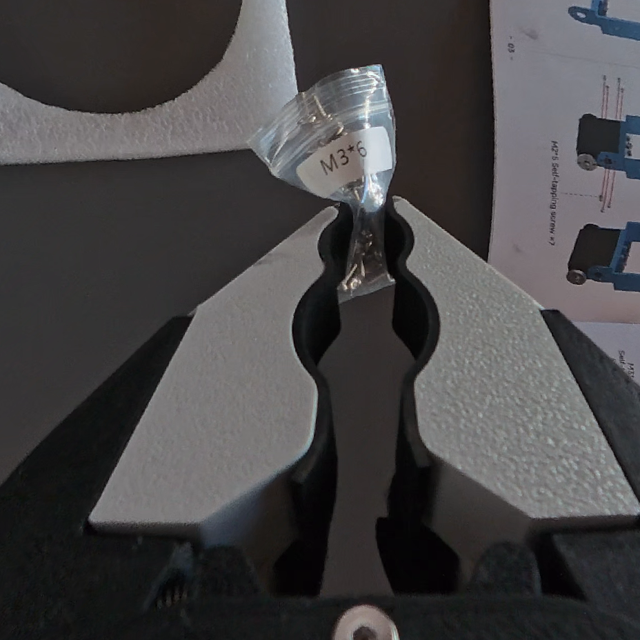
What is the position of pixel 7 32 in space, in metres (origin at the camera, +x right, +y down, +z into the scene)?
(-0.097, -0.092, 0.175)

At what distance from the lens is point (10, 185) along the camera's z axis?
0.585 feet

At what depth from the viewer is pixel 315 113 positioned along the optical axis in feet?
0.400

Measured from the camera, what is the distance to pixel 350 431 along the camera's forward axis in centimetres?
19.8

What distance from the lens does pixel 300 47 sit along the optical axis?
0.189 m

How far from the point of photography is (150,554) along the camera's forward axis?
6.7cm

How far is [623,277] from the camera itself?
20.2cm

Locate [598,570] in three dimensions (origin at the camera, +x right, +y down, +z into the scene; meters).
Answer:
(0.030, 0.026, 0.060)

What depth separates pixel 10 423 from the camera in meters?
0.182

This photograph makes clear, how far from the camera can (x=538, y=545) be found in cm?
6.4

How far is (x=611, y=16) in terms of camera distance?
0.201 m

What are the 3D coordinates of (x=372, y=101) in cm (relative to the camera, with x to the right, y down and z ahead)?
(1.2, -5.1, 12.2)
